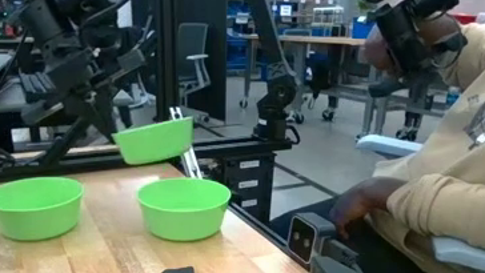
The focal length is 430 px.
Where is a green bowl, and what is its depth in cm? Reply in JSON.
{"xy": [200, 193], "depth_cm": 59.1}
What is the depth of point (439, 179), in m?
0.56
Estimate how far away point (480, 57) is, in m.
0.66
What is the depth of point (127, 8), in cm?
76.4
